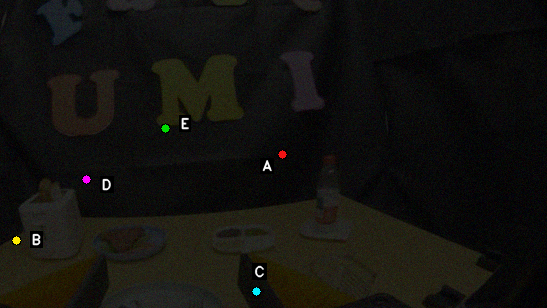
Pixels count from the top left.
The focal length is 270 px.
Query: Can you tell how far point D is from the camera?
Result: Looks like 83.1 cm.
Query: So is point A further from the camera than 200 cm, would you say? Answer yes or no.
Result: no
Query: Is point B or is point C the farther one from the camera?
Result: That would be point B.
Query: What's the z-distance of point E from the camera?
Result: That's 94.0 cm.
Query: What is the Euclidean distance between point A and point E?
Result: I'd say 48.2 cm.
